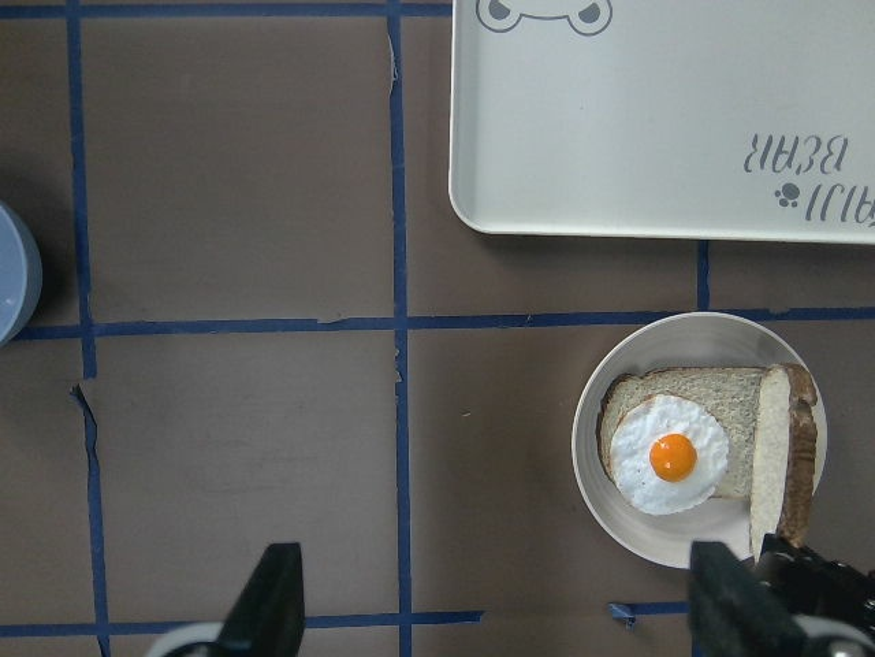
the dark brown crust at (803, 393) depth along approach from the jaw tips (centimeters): 26.5
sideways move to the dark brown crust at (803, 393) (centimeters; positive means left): -22.8
